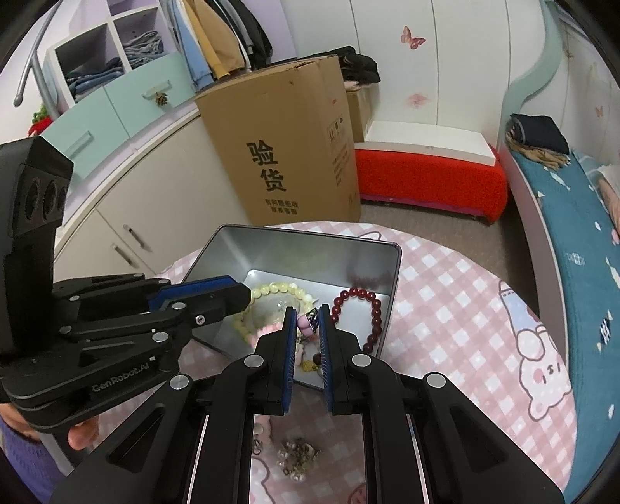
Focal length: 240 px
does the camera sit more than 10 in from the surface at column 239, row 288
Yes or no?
no
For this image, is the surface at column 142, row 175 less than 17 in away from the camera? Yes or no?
no
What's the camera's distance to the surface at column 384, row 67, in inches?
It's 36.7 in away.
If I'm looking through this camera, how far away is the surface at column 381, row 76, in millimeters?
The depth is 982 mm.
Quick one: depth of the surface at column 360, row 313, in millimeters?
About 187 mm from the camera.
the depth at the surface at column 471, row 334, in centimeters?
Looks like 15.2 cm.
